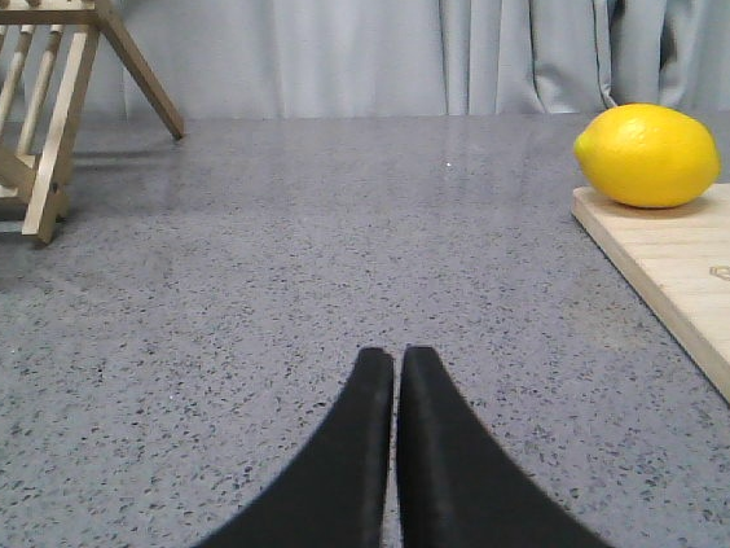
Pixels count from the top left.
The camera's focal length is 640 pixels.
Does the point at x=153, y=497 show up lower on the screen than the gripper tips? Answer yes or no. yes
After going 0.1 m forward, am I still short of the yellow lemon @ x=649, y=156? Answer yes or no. yes
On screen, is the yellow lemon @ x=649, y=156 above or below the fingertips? above
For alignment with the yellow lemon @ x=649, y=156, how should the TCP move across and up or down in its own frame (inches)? 5.9 to the right; 1.2 down
